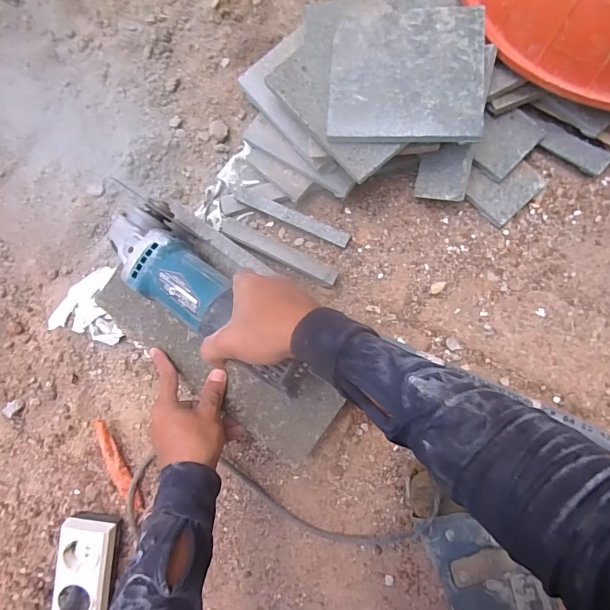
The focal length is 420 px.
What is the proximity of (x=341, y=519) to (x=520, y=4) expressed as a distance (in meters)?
0.565

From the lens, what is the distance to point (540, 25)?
0.397 meters

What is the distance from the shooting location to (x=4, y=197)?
54.1 centimetres

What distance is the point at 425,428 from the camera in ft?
0.824

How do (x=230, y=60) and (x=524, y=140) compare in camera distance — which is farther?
(x=230, y=60)

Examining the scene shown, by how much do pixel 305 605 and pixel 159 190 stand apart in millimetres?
525

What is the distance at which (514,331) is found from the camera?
0.463 meters

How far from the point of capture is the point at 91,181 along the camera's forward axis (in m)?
0.527

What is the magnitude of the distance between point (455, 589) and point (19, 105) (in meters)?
0.760

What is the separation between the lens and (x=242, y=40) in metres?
0.514

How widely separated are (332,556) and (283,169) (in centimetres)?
45.4

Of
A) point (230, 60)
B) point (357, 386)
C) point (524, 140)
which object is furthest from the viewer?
point (230, 60)

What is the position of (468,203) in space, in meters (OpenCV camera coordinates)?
(0.191, -0.118, 0.486)

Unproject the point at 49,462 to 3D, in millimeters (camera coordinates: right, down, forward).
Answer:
(-331, 204, 540)

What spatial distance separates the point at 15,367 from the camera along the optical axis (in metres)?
0.531

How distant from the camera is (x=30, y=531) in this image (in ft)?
1.748

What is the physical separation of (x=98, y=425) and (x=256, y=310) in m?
0.325

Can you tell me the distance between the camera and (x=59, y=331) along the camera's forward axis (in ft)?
1.730

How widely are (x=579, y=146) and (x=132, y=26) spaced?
55.8cm

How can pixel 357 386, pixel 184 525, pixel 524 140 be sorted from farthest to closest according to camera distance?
pixel 524 140 → pixel 184 525 → pixel 357 386

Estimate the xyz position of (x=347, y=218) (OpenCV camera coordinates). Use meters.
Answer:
(0.053, -0.107, 0.518)

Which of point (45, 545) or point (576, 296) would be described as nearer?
point (576, 296)
